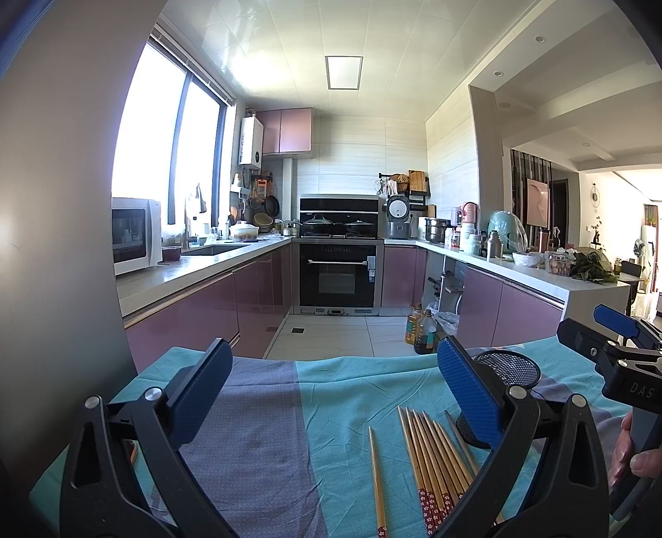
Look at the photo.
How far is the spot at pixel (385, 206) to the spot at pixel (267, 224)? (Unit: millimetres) roughly 1410 millimetres
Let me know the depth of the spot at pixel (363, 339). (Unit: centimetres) I'd say 212.9 centimetres.
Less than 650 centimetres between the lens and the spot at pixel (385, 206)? Yes.
